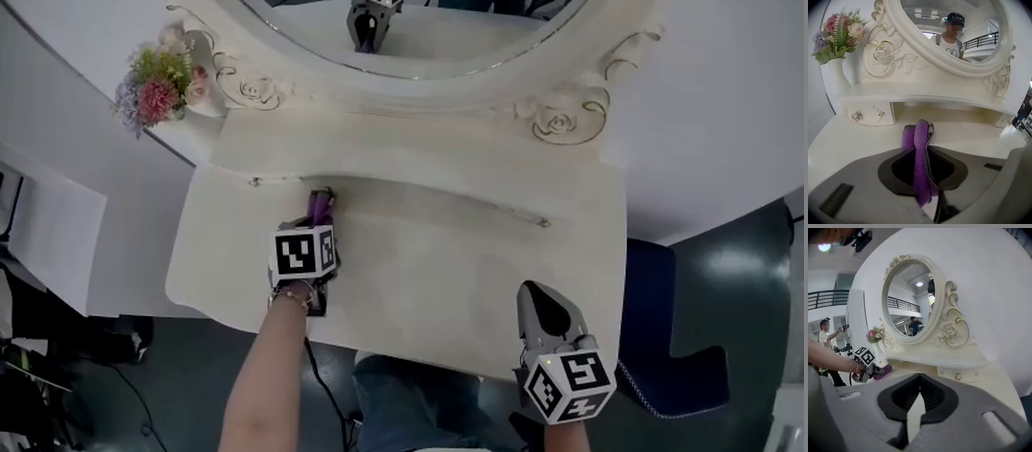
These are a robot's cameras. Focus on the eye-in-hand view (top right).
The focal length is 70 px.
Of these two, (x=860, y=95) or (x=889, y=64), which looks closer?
(x=860, y=95)

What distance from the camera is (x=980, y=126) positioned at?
0.621 ft

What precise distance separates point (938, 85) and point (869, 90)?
8.37 inches

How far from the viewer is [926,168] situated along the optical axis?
8.1 cm

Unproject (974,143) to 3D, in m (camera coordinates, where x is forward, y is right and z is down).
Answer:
(0.138, 0.148, 0.085)

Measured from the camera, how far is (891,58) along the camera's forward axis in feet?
0.517

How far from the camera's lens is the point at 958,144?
0.453ft

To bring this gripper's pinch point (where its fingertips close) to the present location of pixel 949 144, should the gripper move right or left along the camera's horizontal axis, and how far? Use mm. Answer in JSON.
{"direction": "right", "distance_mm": 59}

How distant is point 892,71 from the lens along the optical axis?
0.185 m

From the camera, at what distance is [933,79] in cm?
20.2

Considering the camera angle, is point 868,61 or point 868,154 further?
point 868,61

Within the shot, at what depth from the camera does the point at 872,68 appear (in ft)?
0.549

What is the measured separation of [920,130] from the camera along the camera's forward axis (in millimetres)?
110

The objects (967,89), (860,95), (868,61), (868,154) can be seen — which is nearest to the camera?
(868,154)

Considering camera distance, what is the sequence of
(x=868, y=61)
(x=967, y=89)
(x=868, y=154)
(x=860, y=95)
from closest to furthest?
(x=868, y=154) → (x=860, y=95) → (x=868, y=61) → (x=967, y=89)

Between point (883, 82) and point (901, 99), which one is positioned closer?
point (901, 99)

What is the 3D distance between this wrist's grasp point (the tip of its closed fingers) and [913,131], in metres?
0.029

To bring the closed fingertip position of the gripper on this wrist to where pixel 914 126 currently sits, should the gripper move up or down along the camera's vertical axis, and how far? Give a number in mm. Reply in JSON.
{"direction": "up", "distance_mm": 27}

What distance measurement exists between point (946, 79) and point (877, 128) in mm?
257

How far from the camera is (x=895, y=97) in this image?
111mm

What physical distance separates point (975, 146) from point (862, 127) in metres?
0.313

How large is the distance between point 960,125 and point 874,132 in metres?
0.249

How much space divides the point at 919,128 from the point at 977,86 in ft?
0.919

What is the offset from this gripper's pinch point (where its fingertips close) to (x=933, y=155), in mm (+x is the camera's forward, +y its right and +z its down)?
(-30, 9, 6)

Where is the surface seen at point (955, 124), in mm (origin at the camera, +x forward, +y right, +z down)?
(191, 111, 41)

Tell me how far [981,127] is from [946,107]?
15.5cm

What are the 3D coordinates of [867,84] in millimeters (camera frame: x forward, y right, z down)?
(196, -193, -101)
